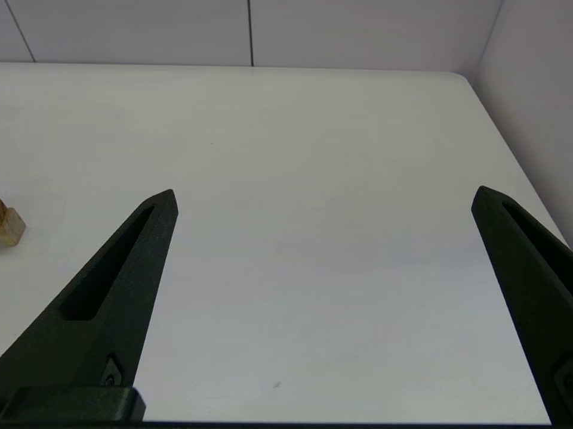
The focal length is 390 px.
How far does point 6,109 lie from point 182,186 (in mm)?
337

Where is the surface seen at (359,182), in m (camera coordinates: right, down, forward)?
(0.083, -0.037, 0.439)

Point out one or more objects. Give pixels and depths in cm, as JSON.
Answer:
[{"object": "arched block", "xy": [12, 229], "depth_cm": 37.3}]

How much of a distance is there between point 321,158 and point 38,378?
42.7 cm

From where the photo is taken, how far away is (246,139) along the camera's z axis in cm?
50.1

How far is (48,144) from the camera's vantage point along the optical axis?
494mm

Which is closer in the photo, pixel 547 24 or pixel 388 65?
pixel 547 24

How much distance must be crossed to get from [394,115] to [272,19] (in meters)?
0.241

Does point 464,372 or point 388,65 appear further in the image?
point 388,65

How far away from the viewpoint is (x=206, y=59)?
64.5 centimetres

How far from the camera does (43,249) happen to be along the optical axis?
1.207ft

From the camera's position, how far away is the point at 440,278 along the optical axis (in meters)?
0.342

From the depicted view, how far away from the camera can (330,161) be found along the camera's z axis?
470 mm

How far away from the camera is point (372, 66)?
2.110ft

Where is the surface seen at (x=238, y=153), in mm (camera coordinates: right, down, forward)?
(-59, -76, 480)

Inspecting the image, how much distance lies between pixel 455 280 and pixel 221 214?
0.234m

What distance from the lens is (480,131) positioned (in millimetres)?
523

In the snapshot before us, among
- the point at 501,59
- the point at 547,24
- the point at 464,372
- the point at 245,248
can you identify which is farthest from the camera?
the point at 501,59
